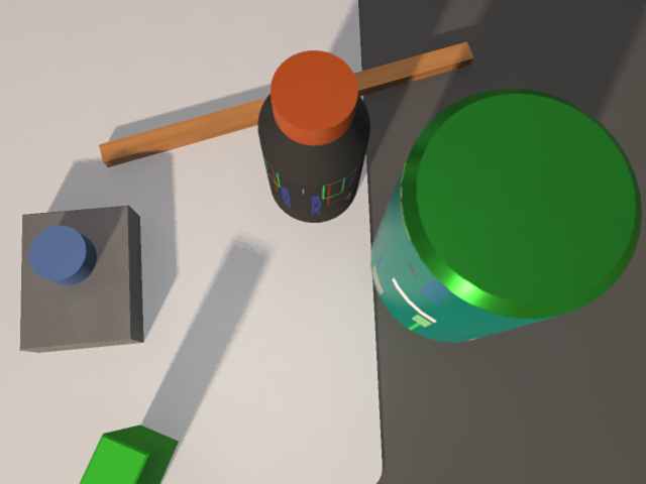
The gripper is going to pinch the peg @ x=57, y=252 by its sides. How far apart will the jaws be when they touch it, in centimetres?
Roughly 2.4 cm.
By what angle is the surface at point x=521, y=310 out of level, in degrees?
Roughly 45°.
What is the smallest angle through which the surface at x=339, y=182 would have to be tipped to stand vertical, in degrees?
Roughly 0°.
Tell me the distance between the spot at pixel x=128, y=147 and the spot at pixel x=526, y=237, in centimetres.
Roughly 19.7 cm.
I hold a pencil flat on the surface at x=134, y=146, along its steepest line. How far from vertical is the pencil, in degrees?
Roughly 89°.
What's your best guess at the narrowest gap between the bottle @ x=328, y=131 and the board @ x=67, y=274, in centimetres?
Roughly 6.4 cm.
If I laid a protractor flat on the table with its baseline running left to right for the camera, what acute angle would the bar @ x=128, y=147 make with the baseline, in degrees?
Roughly 17°.
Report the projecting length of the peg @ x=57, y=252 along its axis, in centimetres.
Roughly 1.3 cm.
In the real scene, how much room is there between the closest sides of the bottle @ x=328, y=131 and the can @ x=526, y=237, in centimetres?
Roughly 1.8 cm.
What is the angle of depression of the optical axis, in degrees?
Roughly 77°.
